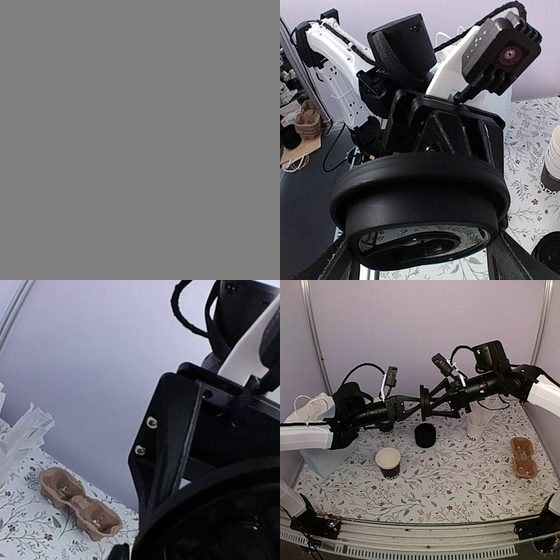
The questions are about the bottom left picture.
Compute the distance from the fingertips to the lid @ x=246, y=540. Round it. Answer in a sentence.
The fingertips are 4 cm from the lid @ x=246, y=540.

